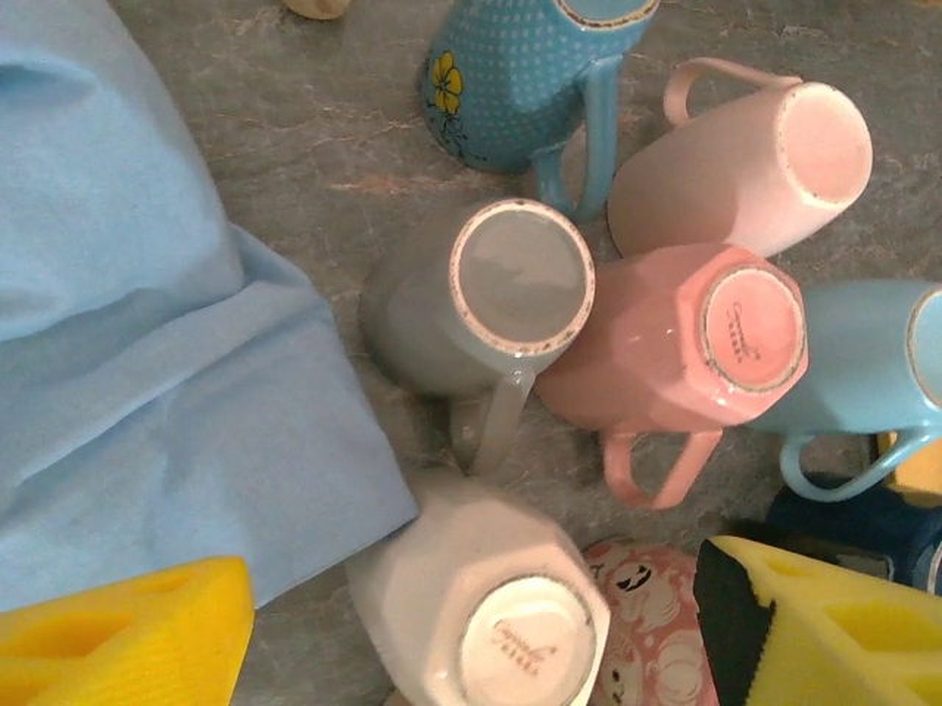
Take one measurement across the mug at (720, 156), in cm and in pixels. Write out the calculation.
Real span: about 10.7 cm
Edges: (634, 156), (872, 158)
Span in pixels = sqrt((872 - 634)^2 + (158 - 156)^2) = 238 px
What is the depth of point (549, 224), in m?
0.20
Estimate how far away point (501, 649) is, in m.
0.17
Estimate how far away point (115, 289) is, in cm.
19.4
